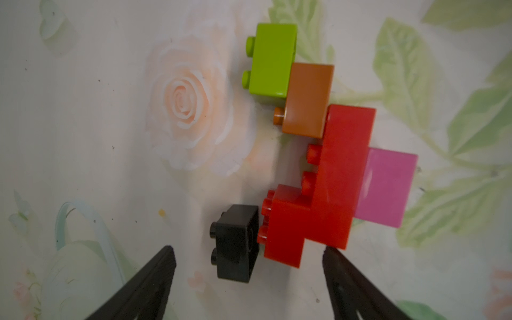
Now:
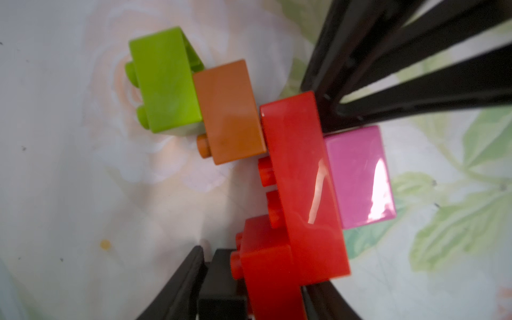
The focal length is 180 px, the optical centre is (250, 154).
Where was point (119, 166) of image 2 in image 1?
[168, 158]
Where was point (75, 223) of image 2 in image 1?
[143, 197]
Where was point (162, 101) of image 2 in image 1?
moved
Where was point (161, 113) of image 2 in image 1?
moved
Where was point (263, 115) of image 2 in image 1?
moved
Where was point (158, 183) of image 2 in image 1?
[193, 170]
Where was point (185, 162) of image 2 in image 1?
[211, 154]
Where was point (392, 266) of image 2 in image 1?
[380, 241]
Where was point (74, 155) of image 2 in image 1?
[141, 151]
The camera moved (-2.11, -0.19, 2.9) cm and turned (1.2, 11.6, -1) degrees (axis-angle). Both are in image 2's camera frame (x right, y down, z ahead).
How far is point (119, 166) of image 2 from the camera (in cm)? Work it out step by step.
Match in image 1: (168, 158)
Lens distortion: small
With the camera's turn undone = (168, 158) rotated by (-1.2, -11.6, 1) degrees = (119, 161)
Parallax in y = 161 - 166 = -5 px, too small to triangulate
Estimated depth ≈ 10.3 cm
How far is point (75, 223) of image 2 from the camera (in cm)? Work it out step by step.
Match in image 1: (143, 197)
Lens distortion: small
With the camera's turn undone = (143, 197) rotated by (-1.2, -11.6, 1) degrees = (84, 206)
Parallax in y = 206 - 223 = -17 px
Pixels from centre = 206 - 154 = 52 px
Depth = (focal length * move down - pixels from centre * move ahead) / parallax = (180 * (-0.19) - 52 * 2.9) / (-17) = (-34.2 - 150.8) / (-17) = -185 / (-17) = 10.9 cm
